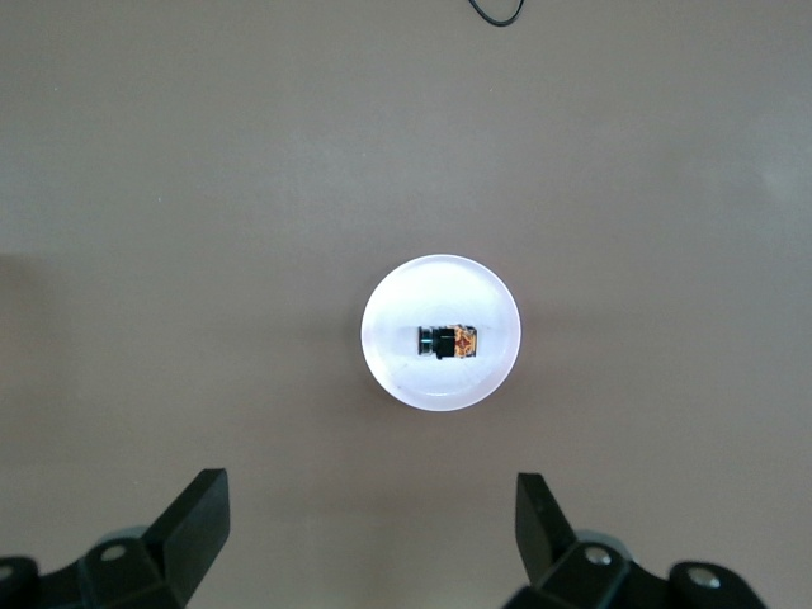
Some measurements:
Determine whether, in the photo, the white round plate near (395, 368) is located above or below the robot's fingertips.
Above.
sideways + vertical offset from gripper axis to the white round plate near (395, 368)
0.2 cm left and 6.4 cm down.
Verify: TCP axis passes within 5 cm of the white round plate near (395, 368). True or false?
False.
